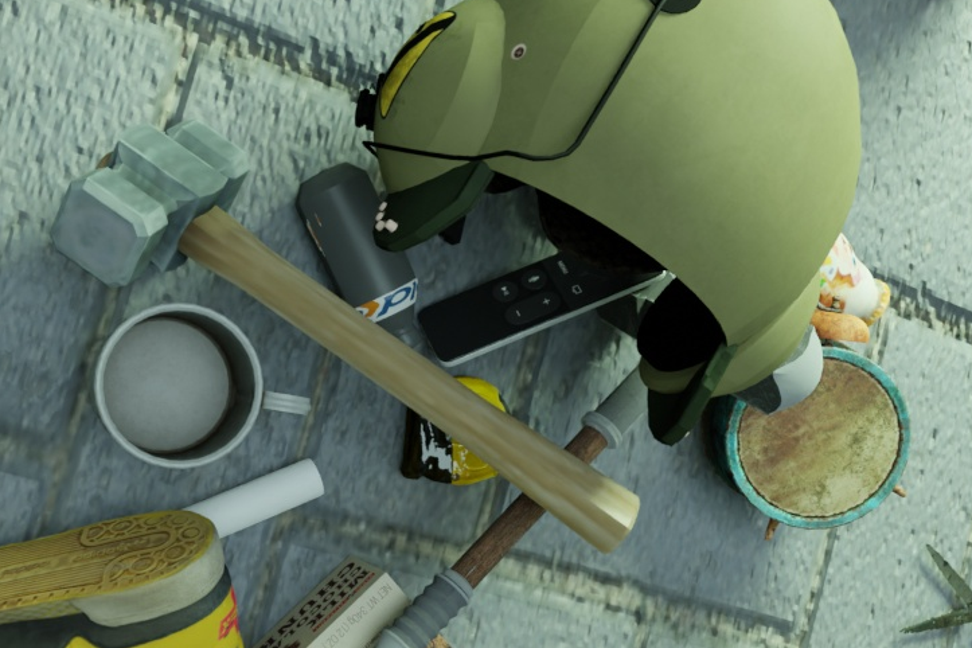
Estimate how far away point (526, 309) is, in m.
0.729
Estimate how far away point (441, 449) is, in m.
0.715
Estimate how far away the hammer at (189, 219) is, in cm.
63.2
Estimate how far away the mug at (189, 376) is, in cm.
66.0
